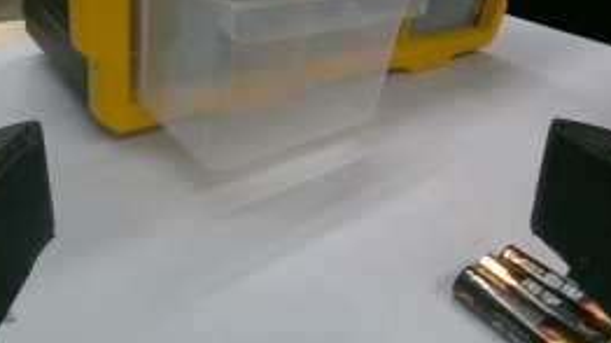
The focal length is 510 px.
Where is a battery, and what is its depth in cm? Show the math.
Position in the image: (532, 332)
Endpoints: (511, 339), (535, 308)
Span in the image = √((535 − 511)² + (339 − 308)²) = 39 px
Real span ≈ 1.5 cm
Distance from the camera = focal length × real span / span in the image = 510 × 1.5 / 39 = 19.6 cm
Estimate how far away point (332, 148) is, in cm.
30.5
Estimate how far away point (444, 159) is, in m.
0.307
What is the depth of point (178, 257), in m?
0.213
